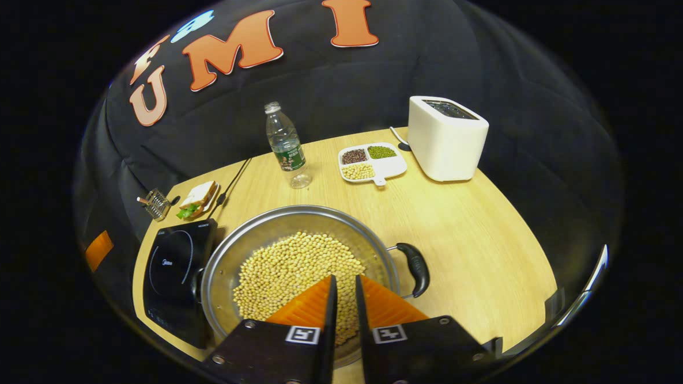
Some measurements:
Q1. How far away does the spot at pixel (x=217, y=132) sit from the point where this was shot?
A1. About 544mm.

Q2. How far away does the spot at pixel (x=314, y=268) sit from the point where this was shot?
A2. About 246mm.

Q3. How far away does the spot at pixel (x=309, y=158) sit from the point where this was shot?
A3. About 531mm.

